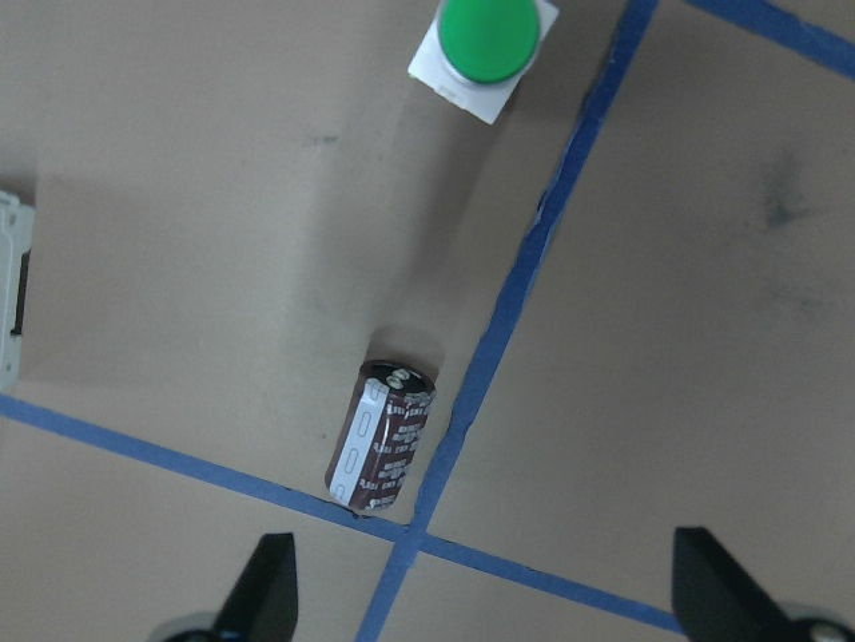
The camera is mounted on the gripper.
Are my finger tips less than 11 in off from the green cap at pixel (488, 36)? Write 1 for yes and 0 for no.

1

